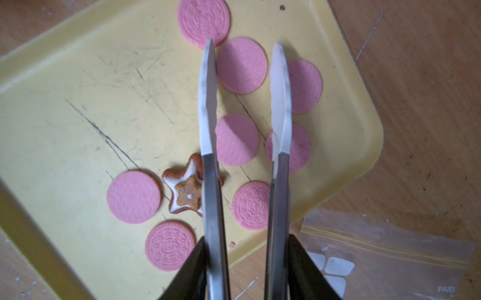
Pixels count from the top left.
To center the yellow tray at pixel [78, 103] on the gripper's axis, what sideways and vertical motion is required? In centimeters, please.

Left 13.4 cm, up 5.7 cm.

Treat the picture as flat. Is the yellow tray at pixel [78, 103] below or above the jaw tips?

Above.

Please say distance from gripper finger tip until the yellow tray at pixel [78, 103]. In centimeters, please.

Approx. 16.3 cm.

